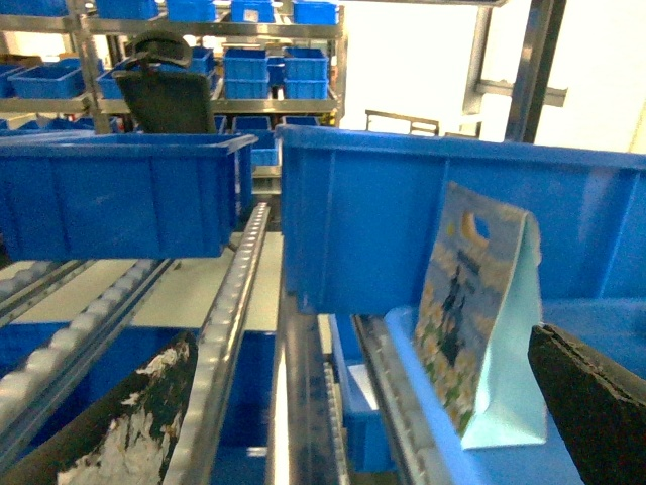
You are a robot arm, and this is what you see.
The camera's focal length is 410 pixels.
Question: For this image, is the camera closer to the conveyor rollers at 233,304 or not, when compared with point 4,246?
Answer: Yes.

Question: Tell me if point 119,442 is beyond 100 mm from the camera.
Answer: No.

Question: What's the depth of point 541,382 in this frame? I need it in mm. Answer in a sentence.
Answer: Looking through the camera, point 541,382 is about 95 mm away.

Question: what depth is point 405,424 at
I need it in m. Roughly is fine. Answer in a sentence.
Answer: Looking through the camera, point 405,424 is about 0.28 m away.

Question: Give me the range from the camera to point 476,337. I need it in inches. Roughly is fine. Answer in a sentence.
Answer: Point 476,337 has a depth from the camera of 10 in.

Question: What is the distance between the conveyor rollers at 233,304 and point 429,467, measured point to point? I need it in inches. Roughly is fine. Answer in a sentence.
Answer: The straight-line distance between the conveyor rollers at 233,304 and point 429,467 is 13 in.

